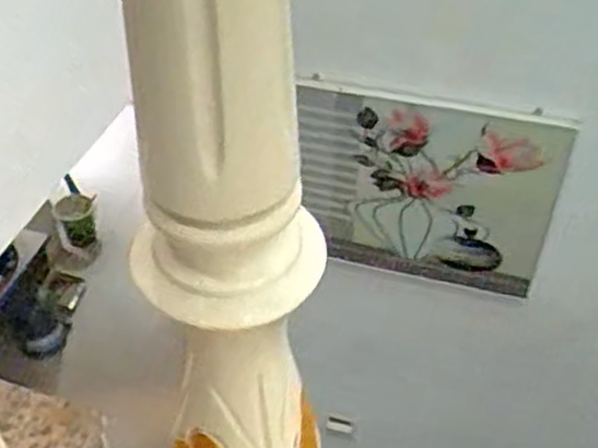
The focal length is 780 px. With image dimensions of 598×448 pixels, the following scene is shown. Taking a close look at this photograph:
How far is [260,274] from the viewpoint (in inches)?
8.16

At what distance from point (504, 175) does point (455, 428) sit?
971 millimetres

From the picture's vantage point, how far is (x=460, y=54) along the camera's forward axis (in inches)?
54.94

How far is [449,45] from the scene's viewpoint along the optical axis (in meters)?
1.381

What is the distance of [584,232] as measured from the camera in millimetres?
1697

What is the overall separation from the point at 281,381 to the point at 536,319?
1691 millimetres

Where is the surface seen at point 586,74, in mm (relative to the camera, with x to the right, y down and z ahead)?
(507, -263, 1393)

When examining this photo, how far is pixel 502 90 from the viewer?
1432 millimetres

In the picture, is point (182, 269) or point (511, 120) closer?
point (182, 269)

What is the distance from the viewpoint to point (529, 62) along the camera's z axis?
1391 mm

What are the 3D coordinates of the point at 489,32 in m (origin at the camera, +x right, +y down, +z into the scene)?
(0.326, -0.329, 1.347)

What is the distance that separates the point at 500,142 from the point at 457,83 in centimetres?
15.3

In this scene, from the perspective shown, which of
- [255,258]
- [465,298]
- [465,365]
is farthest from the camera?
[465,365]

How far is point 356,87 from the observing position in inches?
59.31

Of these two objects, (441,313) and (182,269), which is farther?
(441,313)

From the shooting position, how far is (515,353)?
1937mm

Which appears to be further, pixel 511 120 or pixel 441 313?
pixel 441 313

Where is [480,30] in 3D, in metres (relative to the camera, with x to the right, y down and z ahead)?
(0.312, -0.334, 1.351)

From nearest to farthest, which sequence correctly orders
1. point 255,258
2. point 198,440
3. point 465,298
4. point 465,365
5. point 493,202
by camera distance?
point 255,258 < point 198,440 < point 493,202 < point 465,298 < point 465,365

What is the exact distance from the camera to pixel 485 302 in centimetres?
183.5

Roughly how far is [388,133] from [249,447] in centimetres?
134.5

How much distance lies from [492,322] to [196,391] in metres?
1.712

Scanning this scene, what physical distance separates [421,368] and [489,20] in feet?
3.418
